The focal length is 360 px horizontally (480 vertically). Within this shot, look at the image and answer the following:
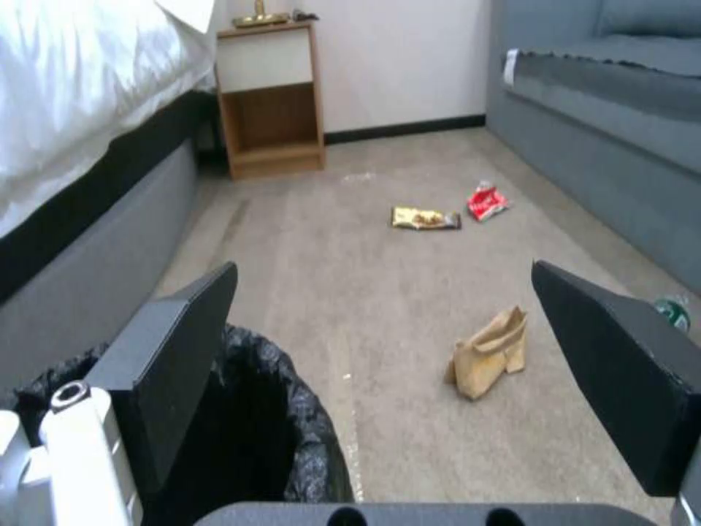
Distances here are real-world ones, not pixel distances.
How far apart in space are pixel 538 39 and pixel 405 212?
975 millimetres

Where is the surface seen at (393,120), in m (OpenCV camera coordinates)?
(0.206, -0.546, 1.806)

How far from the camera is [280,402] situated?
25.2 cm

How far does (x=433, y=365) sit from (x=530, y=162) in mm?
964

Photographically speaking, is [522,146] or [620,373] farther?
[522,146]

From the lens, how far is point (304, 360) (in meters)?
0.686

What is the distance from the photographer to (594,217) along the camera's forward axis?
100.2 centimetres

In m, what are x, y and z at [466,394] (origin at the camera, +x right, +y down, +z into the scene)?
(0.184, 0.158, 0.576)

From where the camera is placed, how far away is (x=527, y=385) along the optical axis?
0.593 m

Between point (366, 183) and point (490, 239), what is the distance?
54.2 centimetres

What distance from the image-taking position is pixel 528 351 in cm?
65.0

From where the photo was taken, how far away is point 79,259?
27.10 inches

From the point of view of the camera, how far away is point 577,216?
1.020 meters

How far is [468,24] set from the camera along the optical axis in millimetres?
1666

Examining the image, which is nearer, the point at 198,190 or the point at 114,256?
the point at 114,256

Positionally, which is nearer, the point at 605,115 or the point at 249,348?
the point at 249,348

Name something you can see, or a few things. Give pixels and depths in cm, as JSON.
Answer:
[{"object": "red-white wrapper", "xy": [488, 201], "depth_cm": 109.6}, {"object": "crumpled brown paper bag", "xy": [488, 353], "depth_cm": 59.6}, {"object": "gold-brown wrapper", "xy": [425, 218], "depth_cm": 106.6}]

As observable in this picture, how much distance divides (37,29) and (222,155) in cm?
121.4
